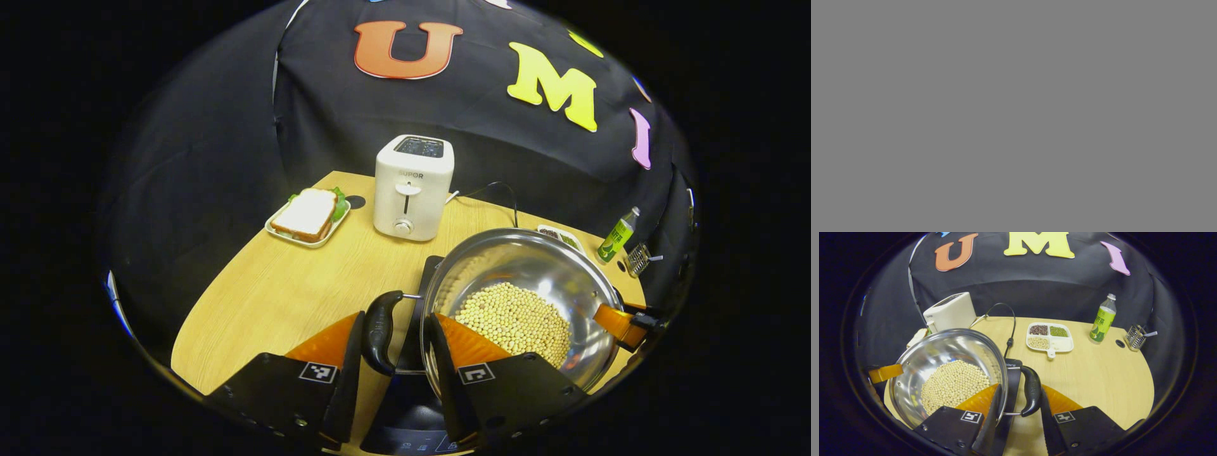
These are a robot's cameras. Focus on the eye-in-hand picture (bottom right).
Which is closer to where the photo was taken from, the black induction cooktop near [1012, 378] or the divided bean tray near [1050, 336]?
Comparing how far the black induction cooktop near [1012, 378] and the divided bean tray near [1050, 336] are from the camera, the nearer is the black induction cooktop.

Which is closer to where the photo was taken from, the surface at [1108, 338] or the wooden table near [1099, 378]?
Comparing how far the surface at [1108, 338] and the wooden table near [1099, 378] are from the camera, the nearer is the wooden table near [1099, 378].

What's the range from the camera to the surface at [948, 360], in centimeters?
Relative to the camera, the surface at [948, 360] sits at a depth of 23.9 centimeters.

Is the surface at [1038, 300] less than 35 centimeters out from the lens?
no

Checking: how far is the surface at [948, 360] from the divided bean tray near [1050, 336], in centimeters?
The surface at [948, 360] and the divided bean tray near [1050, 336] are 32.3 centimeters apart.

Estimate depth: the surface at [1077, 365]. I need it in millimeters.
The distance between the lens and the surface at [1077, 365] is 285 millimeters.

